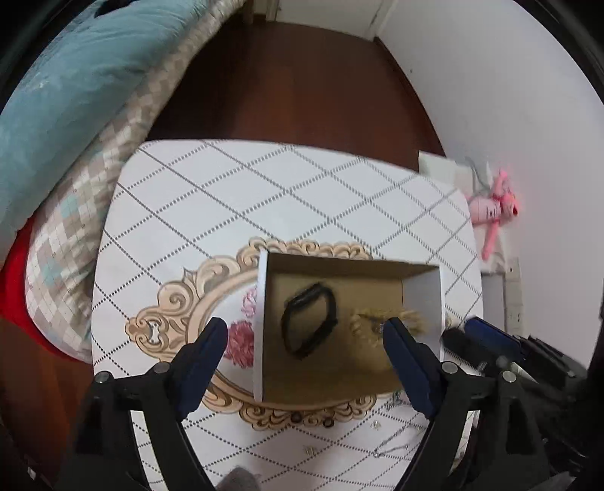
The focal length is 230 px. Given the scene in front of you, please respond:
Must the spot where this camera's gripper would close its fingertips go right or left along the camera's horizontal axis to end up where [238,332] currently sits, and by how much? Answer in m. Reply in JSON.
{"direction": "left", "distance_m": 0.065}

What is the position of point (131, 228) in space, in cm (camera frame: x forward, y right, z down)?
(21.6, -20.0, -3.3)

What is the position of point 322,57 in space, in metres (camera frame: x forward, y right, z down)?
(1.036, 0.121, -1.227)

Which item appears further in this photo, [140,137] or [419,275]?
[140,137]

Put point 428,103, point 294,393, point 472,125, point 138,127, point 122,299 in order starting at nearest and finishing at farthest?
1. point 294,393
2. point 122,299
3. point 138,127
4. point 472,125
5. point 428,103

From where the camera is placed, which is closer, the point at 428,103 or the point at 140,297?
the point at 140,297

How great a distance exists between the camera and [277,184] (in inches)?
10.49

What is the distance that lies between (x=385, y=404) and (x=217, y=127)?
97.9 centimetres

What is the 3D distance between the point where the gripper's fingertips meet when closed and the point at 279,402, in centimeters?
7.7

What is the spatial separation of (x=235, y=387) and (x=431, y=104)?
141.2 cm

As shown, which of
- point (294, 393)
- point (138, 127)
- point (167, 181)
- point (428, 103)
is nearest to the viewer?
point (294, 393)

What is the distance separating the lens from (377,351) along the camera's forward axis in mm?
242

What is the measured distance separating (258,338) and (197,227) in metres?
0.145

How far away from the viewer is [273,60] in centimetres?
93.8

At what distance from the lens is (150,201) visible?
8.95 inches

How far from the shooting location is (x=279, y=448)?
194mm

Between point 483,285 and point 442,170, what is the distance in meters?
0.475

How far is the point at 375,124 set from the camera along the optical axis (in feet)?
3.120

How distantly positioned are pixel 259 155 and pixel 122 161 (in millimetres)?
221

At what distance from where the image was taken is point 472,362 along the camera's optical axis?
99 millimetres

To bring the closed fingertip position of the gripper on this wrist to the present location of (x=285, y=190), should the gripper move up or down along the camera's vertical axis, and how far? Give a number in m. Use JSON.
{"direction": "up", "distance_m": 0.113}

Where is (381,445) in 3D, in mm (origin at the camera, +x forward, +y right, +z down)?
(215, 102, 244)

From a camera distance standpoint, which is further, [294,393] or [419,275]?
[419,275]

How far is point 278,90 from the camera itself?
0.877 meters

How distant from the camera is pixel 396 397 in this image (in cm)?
23.4

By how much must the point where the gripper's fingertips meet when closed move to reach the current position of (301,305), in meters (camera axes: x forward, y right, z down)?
(0.103, -0.002, 0.015)

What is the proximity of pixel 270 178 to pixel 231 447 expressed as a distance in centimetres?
31.9
